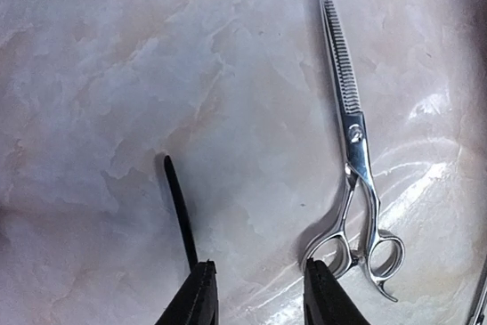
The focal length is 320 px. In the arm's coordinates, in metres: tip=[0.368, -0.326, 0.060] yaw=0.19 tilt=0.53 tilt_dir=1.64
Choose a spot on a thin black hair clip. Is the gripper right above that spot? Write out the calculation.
Thin black hair clip: pixel (179, 207)
Where the gripper would land: (252, 232)
Offset right in the image: about -0.034 m
Offset up in the image: about 0.014 m
Image right, in the arm's axes = (cos(yaw), sin(yaw)) = (cos(0.19), sin(0.19)) = (0.982, 0.189)
Image up, in the arm's axes = (-sin(yaw), cos(yaw)) = (-0.189, 0.982)
Move = offset right * image right + offset up * image up = -0.034 * (0.982, 0.189) + 0.014 * (-0.189, 0.982) = (-0.036, 0.007) m
Target = tip + move = (0.368, -0.326) + (-0.036, 0.007) = (0.332, -0.319) m
Distance to move = sqrt((-0.036)^2 + 0.007^2) = 0.037 m
Lined up (within 0.02 m)? 0.037 >= 0.02, so no
